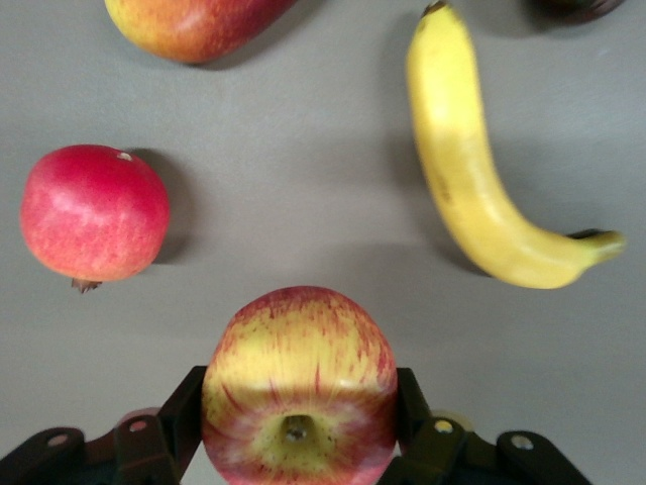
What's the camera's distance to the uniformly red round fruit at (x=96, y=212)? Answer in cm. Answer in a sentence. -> The estimated depth of the uniformly red round fruit at (x=96, y=212) from the camera is 19.8 cm.
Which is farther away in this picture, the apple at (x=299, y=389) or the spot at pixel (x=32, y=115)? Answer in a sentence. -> Out of the apple at (x=299, y=389) and the spot at pixel (x=32, y=115), the one further from the camera is the spot at pixel (x=32, y=115).
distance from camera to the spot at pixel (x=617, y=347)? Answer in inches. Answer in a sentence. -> From the lens, the spot at pixel (x=617, y=347) is about 11.2 in away.
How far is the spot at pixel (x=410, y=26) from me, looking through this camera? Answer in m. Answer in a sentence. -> The spot at pixel (x=410, y=26) lies at roughly 0.233 m from the camera.
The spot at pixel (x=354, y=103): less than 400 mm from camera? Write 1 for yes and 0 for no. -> 1
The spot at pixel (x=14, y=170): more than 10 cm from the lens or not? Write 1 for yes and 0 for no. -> 1
